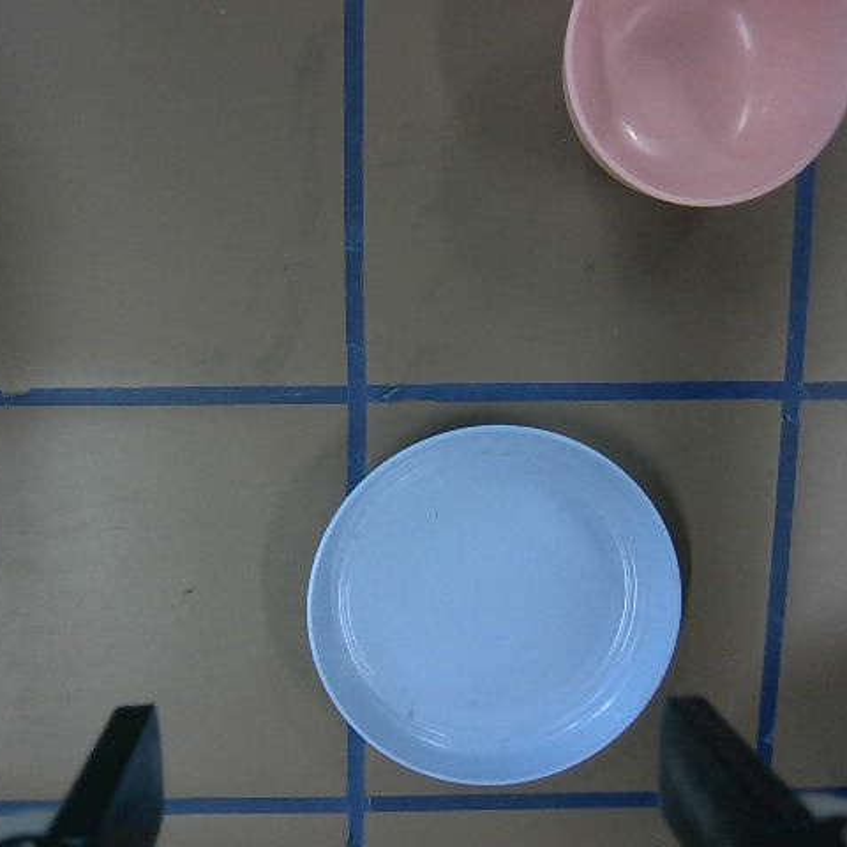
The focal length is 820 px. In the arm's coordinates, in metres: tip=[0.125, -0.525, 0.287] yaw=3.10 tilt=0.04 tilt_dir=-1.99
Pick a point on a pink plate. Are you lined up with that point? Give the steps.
Pink plate: pixel (703, 101)
Going straight down, the gripper lands at: (360, 497)
Error right in the image ≈ 0.178 m
Error up in the image ≈ 0.199 m
Image right, in the arm's axes = (cos(yaw), sin(yaw)) = (cos(3.10), sin(3.10)) = (-0.999, 0.042)
Image up, in the arm's axes = (-sin(yaw), cos(yaw)) = (-0.042, -0.999)
Move = error right × image right + error up × image up = 0.178 × (-0.999, 0.042) + 0.199 × (-0.042, -0.999) = (-0.186, -0.191) m
Target = tip + move = (0.125, -0.525) + (-0.186, -0.191) = (-0.061, -0.716) m
Length of the move = √((-0.186)² + (-0.191)²) = 0.267 m
Lined up (within 0.02 m)? 0.267 ≥ 0.02, so no
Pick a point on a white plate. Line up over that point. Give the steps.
White plate: pixel (494, 583)
Going straight down, the gripper lands at: (360, 497)
Error right in the image ≈ 0.074 m
Error up in the image ≈ -0.054 m
Image right, in the arm's axes = (cos(yaw), sin(yaw)) = (cos(3.10), sin(3.10)) = (-0.999, 0.042)
Image up, in the arm's axes = (-sin(yaw), cos(yaw)) = (-0.042, -0.999)
Move = error right × image right + error up × image up = 0.074 × (-0.999, 0.042) + (-0.054) × (-0.042, -0.999) = (-0.072, 0.057) m
Target = tip + move = (0.125, -0.525) + (-0.072, 0.057) = (0.053, -0.468) m
Length of the move = √((-0.072)² + 0.057²) = 0.092 m
Lined up before moving (within 0.02 m)? 0.092 ≥ 0.02, so no
